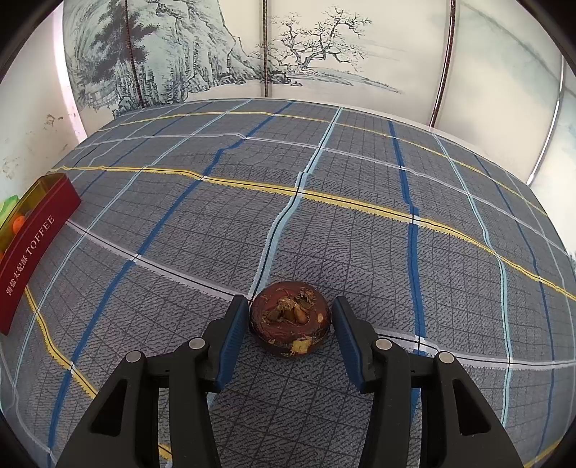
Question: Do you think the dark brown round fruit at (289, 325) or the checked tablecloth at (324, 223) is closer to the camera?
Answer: The dark brown round fruit.

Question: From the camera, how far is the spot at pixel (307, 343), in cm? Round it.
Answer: Roughly 10 cm.

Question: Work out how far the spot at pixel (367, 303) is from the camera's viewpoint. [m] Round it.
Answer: It's roughly 0.13 m from the lens.

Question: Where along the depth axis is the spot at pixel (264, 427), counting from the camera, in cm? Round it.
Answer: The spot at pixel (264, 427) sits about 8 cm away.

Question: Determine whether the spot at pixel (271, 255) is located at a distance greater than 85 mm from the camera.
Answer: Yes

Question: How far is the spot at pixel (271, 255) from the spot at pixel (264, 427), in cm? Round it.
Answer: They're about 11 cm apart.

